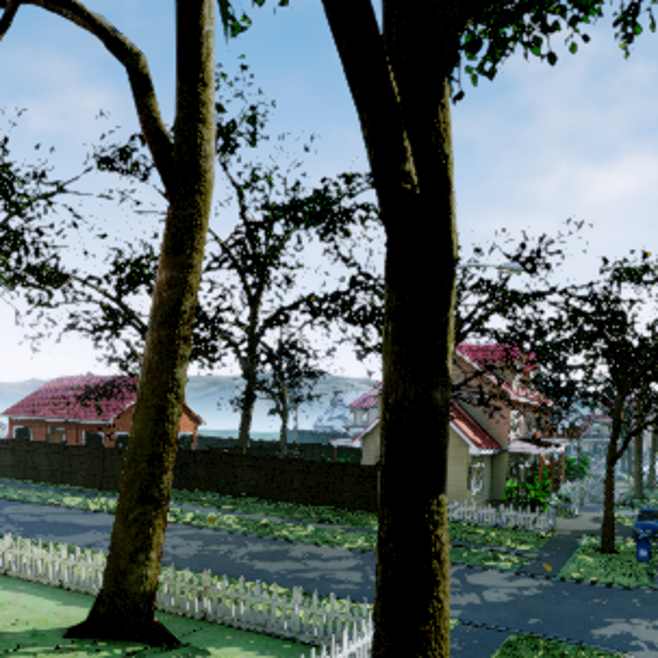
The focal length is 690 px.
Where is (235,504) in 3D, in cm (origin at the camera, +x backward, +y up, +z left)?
(-3410, -909, 483)

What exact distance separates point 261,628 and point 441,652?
986cm

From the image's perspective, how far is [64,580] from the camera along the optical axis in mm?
16750

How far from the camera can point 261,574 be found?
2017cm

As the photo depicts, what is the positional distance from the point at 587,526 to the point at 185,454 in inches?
846

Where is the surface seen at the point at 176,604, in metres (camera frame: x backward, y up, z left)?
(-15.21, -6.45, 3.55)

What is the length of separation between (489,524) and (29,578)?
20.7 m

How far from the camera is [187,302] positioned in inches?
558

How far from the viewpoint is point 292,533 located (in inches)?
1085

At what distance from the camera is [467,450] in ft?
118

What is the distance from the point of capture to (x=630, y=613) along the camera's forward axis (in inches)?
721

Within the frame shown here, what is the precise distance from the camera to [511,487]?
32129 mm

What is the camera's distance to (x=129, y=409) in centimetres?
4741

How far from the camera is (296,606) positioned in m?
14.0

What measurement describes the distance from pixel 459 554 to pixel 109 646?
15525 millimetres

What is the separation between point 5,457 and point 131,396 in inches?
387

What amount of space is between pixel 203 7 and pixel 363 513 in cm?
2423

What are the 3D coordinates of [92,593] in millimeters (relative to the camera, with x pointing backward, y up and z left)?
(-16307, -6681, 5945)
